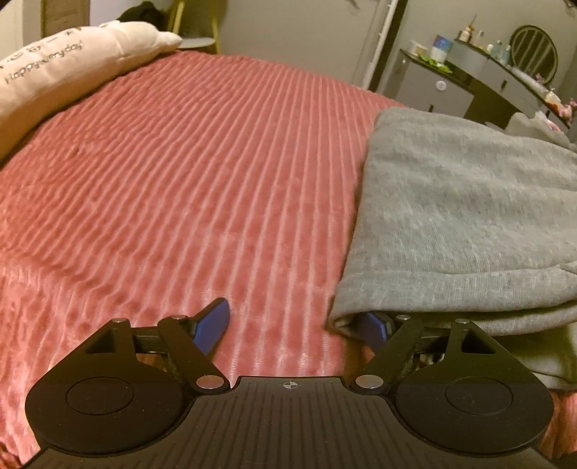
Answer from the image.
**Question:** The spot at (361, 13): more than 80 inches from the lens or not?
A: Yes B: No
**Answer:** B

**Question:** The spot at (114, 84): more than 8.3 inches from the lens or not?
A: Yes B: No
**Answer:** A

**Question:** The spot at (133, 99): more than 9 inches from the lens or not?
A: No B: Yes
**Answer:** B

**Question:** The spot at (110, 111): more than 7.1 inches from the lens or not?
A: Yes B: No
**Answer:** A

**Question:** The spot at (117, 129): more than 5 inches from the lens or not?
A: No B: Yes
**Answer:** B

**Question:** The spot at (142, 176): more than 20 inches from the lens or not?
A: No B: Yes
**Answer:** A

